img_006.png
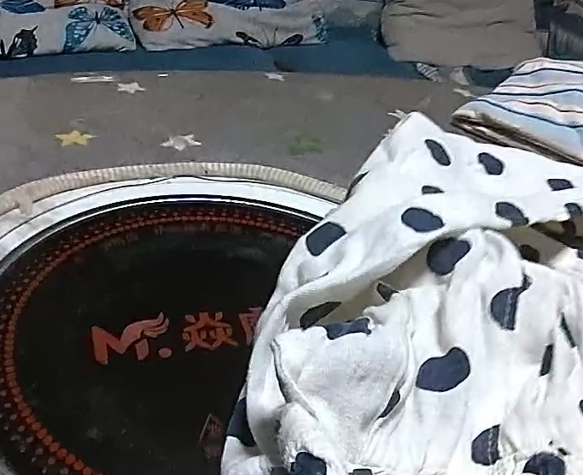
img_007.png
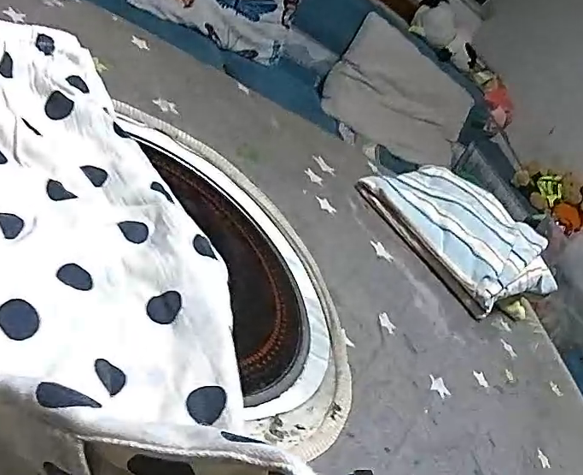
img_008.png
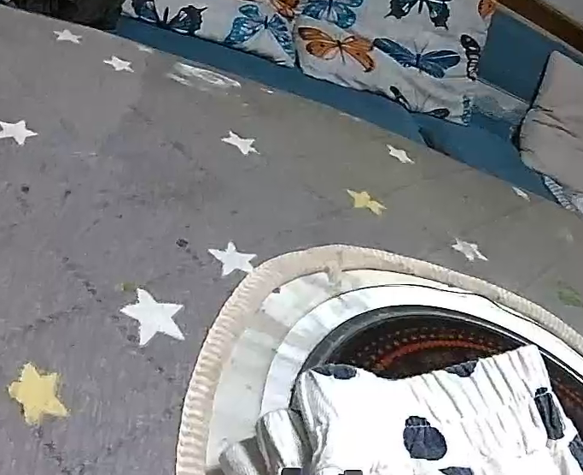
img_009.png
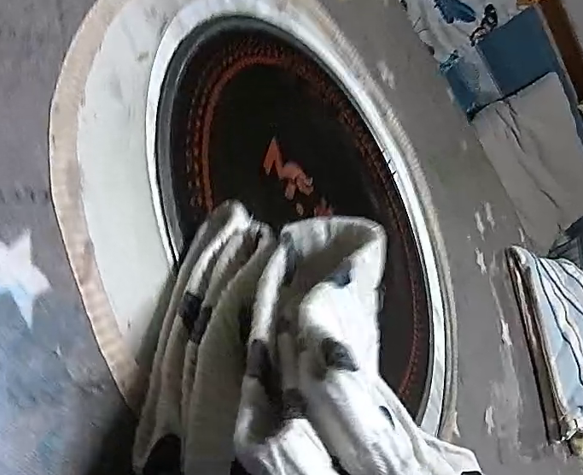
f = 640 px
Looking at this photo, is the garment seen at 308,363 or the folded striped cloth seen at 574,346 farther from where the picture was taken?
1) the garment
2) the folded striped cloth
2) the folded striped cloth
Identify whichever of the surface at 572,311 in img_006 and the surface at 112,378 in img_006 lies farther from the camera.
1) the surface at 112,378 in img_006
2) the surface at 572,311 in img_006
1) the surface at 112,378 in img_006
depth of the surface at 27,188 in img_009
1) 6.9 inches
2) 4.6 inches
1) 6.9 inches
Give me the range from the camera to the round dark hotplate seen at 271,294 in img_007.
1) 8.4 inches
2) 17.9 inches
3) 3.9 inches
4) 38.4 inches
2) 17.9 inches
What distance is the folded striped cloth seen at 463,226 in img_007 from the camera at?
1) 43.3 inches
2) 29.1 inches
2) 29.1 inches
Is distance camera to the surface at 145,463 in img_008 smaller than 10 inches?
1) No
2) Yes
2) Yes
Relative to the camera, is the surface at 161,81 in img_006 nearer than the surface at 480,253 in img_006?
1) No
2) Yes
1) No
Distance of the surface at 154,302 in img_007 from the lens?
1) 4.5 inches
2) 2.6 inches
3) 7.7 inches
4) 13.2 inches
4) 13.2 inches
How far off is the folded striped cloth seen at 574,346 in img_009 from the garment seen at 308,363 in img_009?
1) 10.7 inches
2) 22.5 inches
2) 22.5 inches
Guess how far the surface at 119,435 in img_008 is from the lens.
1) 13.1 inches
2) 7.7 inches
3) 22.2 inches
2) 7.7 inches
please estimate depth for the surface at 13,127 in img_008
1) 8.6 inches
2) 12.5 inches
2) 12.5 inches
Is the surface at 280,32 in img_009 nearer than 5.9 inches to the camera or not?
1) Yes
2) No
2) No
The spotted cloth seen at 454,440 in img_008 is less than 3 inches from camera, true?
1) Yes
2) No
2) No
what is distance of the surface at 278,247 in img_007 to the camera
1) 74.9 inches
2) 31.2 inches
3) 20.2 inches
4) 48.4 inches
3) 20.2 inches
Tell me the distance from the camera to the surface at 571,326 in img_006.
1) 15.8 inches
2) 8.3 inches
2) 8.3 inches
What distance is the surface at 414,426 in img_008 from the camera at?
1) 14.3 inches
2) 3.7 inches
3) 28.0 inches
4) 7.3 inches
4) 7.3 inches
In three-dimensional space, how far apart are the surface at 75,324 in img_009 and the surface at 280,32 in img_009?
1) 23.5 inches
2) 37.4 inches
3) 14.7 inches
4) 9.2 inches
4) 9.2 inches
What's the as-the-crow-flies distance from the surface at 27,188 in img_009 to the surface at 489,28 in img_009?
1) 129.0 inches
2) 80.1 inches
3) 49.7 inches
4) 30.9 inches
2) 80.1 inches
